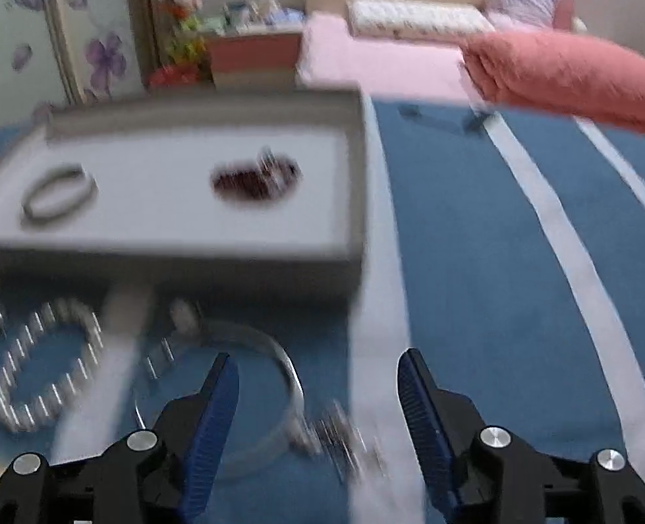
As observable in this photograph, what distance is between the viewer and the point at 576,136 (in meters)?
0.350

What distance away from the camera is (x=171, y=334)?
0.190 metres

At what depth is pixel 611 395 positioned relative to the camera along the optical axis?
0.515 feet

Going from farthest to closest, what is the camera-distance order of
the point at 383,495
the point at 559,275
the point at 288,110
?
the point at 288,110 → the point at 559,275 → the point at 383,495

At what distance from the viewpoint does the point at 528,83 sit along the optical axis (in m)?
0.912

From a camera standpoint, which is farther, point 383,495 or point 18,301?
point 18,301

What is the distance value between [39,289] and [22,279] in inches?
0.63

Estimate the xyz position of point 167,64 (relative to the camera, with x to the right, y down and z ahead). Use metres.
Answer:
(-0.873, -1.111, 1.989)

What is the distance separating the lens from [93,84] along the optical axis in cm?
144.3

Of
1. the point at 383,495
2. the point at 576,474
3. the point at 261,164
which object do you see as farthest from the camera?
the point at 261,164

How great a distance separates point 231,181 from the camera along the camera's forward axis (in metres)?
0.270

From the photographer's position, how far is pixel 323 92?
1.065 feet

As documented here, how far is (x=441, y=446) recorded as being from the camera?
77 mm

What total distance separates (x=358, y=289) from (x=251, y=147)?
17.6 centimetres

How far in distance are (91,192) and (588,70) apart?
47.39 inches

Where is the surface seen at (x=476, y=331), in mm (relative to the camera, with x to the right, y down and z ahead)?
(76, 34, 190)

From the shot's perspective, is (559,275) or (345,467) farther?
(559,275)

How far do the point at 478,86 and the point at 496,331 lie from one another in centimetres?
126.0

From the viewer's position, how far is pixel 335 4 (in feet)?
5.827

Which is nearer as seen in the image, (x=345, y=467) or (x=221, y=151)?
(x=345, y=467)

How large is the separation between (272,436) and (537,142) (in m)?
0.340

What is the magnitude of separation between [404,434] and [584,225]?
0.673 ft

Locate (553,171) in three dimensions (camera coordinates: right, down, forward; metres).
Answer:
(0.194, -0.075, 0.297)
